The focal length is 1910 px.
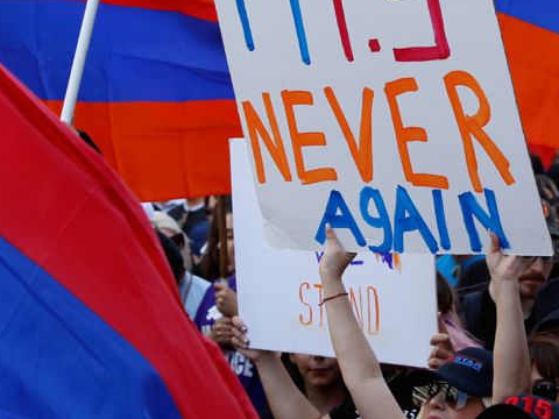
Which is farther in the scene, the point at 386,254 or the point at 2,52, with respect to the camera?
the point at 2,52

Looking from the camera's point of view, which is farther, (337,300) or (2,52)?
(2,52)

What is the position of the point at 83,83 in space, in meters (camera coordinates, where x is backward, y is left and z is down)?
(-7.72, 0.78, -0.50)

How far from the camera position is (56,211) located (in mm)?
3761

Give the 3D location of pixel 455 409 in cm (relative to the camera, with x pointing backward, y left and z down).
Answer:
(-536, -50, 56)

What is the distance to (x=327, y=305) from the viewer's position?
18.8 ft

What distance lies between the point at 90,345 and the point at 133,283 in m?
0.16

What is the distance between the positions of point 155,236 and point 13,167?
32 centimetres

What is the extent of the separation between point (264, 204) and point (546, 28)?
1644 millimetres

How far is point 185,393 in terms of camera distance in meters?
3.65

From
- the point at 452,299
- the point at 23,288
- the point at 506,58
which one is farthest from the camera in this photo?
the point at 452,299

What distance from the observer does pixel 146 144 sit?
25.3 ft

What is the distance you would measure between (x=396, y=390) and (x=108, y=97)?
6.60ft

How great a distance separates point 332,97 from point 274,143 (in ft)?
0.93

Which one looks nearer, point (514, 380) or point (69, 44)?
point (514, 380)

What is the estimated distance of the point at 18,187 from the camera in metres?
3.78

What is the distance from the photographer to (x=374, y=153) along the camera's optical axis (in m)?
5.60

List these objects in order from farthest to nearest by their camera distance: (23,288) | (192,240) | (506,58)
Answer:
(192,240)
(506,58)
(23,288)

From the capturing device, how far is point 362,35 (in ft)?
18.2

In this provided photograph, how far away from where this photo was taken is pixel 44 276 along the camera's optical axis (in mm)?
3705

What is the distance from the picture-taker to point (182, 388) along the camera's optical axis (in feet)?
12.0

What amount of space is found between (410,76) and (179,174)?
2377 millimetres

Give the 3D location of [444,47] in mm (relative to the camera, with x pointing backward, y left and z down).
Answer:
(-5365, -464, -458)
